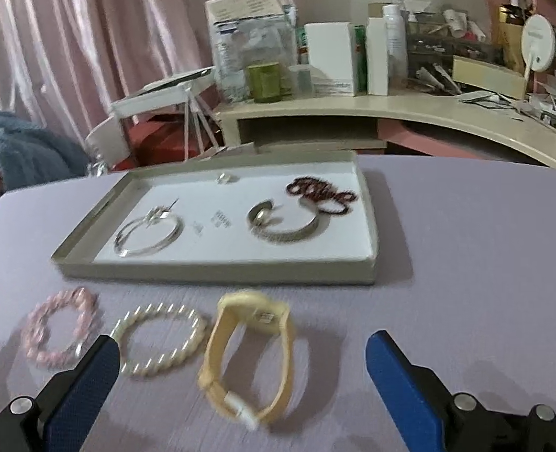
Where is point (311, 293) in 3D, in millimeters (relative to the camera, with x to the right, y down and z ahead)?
(25, 49, 234)

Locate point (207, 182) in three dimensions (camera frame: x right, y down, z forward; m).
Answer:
(-0.089, -0.057, 0.404)

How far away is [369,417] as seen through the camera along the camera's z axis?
15.1 cm

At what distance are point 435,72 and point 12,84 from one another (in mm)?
1631

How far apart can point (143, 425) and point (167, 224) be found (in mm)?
220

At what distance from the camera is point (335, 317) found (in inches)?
8.40

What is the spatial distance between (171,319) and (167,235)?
0.354 ft

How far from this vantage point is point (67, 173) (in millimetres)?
1065

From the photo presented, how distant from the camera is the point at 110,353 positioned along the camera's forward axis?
3.67 inches

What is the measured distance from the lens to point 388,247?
0.266 meters

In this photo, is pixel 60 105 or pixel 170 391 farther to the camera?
pixel 60 105

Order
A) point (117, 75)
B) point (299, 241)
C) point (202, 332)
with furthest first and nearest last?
point (117, 75)
point (299, 241)
point (202, 332)

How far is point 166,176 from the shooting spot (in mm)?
411

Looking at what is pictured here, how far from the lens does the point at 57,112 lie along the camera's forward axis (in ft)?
3.470

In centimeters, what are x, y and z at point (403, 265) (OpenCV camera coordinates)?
(10.2, 3.0, 24.6)

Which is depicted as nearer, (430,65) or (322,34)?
(322,34)

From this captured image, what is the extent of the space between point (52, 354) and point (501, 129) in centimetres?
78.4

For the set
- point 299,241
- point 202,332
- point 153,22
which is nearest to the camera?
point 202,332

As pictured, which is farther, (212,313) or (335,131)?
(335,131)

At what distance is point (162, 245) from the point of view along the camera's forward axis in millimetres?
302

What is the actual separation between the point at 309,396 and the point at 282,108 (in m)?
0.643

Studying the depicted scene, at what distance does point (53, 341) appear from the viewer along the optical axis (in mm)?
210

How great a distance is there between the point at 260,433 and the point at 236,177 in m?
0.305
